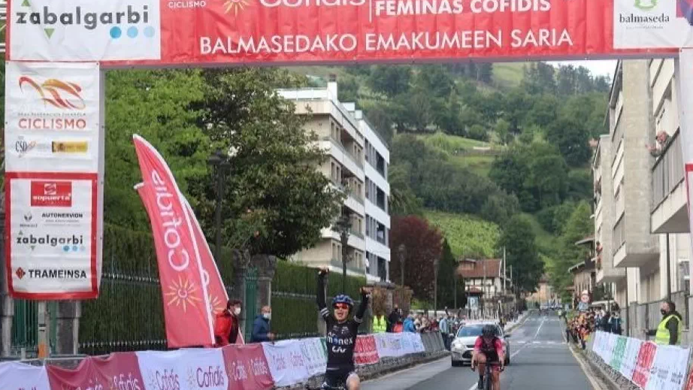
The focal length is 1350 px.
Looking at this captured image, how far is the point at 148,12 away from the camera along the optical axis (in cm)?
1817

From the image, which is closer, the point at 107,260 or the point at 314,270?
the point at 107,260

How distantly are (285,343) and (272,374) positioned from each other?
1825 millimetres

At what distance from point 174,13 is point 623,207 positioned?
147ft

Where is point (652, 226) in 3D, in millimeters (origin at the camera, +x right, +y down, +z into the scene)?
(9691, 1002, 42944)

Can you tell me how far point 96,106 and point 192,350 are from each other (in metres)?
4.09

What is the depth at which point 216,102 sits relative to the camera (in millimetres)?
51233

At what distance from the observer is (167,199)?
22.2 m

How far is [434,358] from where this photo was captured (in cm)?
5589

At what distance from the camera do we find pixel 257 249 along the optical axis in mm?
53844

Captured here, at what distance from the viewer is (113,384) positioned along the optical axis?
16.6m

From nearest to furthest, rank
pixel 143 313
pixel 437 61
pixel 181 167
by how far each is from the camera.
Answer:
1. pixel 437 61
2. pixel 143 313
3. pixel 181 167

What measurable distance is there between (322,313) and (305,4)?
529 cm

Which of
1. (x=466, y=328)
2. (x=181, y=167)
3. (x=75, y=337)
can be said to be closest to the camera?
(x=75, y=337)

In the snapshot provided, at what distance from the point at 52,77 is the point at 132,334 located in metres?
12.1

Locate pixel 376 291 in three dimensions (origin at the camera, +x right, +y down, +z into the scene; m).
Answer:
(1.55, 4.91, 69.07)

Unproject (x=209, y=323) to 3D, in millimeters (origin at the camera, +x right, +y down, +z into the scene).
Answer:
(-2244, 2102, 22110)

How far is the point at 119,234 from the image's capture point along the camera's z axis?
93.0ft

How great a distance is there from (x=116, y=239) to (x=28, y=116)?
32.8 feet

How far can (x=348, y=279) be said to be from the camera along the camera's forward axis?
6451cm

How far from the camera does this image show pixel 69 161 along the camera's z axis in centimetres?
1835

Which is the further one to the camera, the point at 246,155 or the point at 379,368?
the point at 246,155
